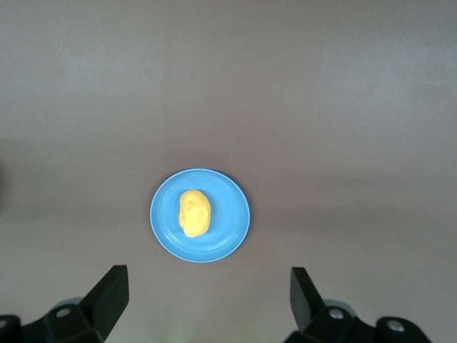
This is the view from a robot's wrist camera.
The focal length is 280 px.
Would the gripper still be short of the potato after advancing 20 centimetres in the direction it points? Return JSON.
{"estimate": true}
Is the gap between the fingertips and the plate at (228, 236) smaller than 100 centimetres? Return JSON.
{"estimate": true}
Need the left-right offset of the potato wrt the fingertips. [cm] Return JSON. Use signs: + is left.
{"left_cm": 5.3}
